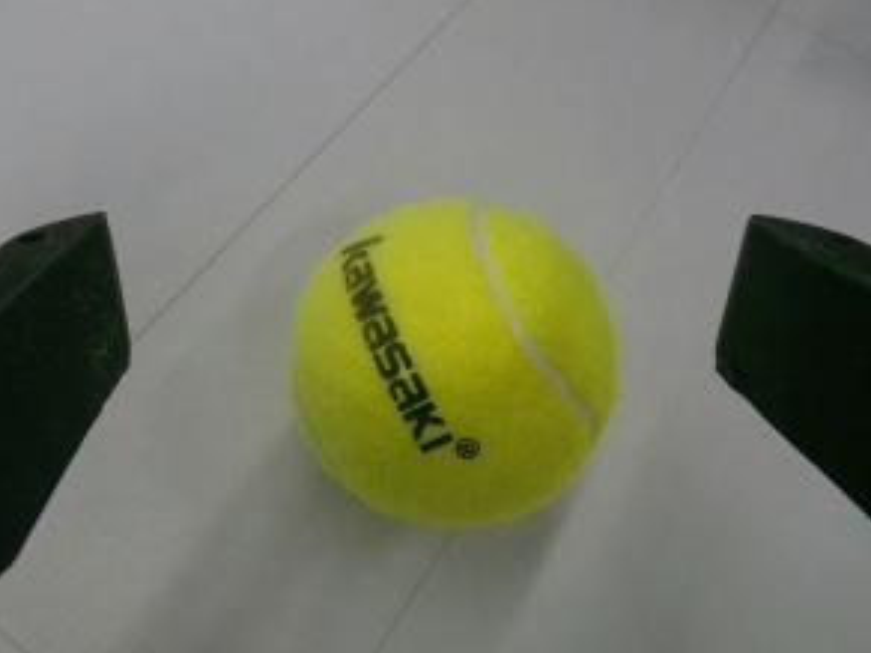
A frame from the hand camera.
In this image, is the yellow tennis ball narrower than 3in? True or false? True
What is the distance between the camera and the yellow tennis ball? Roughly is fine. I'd estimate 4in.
